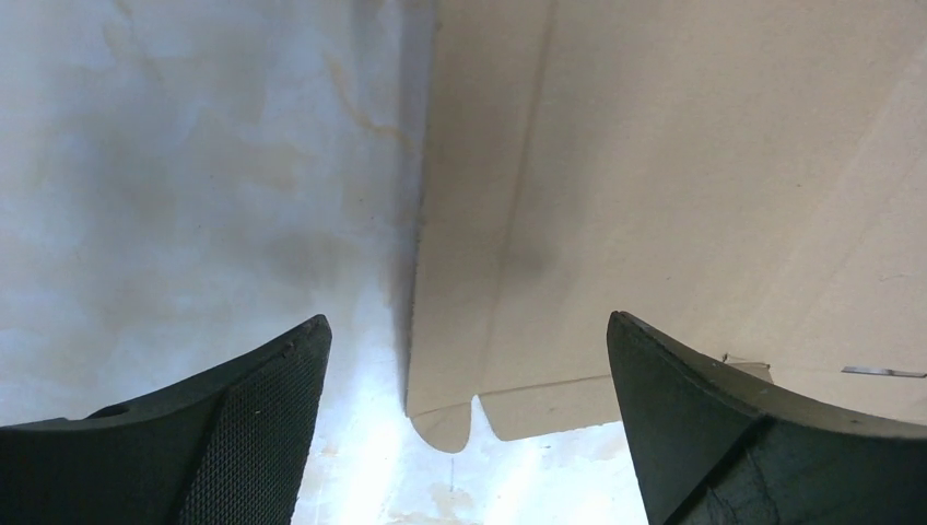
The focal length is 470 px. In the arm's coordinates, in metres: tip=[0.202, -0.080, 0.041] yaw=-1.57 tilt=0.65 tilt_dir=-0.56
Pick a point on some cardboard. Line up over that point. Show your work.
Cardboard: at (673, 142)
Going straight down, the gripper lands at: (440, 289)
Error right in the image: about 0.086 m
Error up in the image: about 0.052 m
Image right, in the arm's axes = (cos(yaw), sin(yaw)) = (cos(-1.57), sin(-1.57)) = (0.001, -1.000)
Image up, in the arm's axes = (-sin(yaw), cos(yaw)) = (1.000, 0.001)
Move = error right * image right + error up * image up = 0.086 * (0.001, -1.000) + 0.052 * (1.000, 0.001) = (0.052, -0.086) m
Target = tip + move = (0.202, -0.080) + (0.052, -0.086) = (0.254, -0.166) m
Distance to move = sqrt(0.052^2 + (-0.086)^2) = 0.100 m
Lined up before moving (within 0.02 m)? 0.100 >= 0.02, so no
